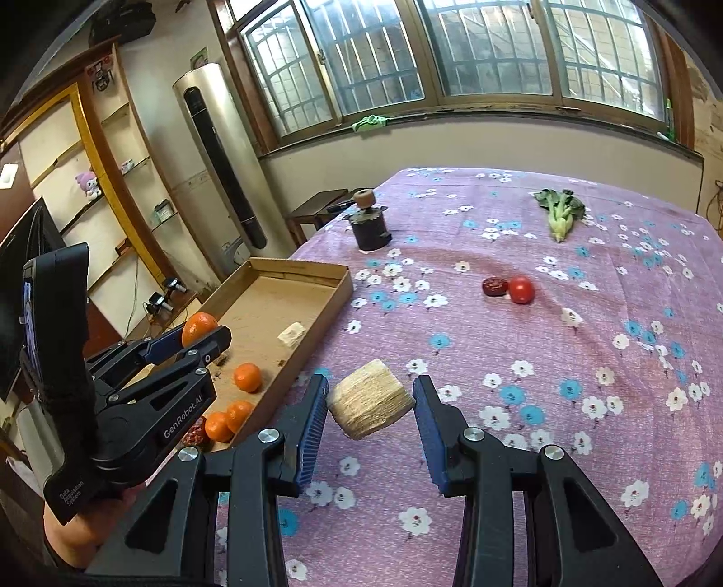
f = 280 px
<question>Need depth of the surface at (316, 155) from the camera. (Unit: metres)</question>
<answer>About 1.580 m.</answer>
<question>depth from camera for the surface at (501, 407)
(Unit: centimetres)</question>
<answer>About 20.8 cm.</answer>
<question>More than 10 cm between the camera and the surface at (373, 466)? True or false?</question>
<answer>True.</answer>
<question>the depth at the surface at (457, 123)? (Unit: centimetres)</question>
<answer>About 103.0 cm.</answer>
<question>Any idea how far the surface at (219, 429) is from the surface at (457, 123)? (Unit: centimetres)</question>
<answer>About 138.8 cm.</answer>
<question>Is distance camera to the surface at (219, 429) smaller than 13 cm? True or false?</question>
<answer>False.</answer>
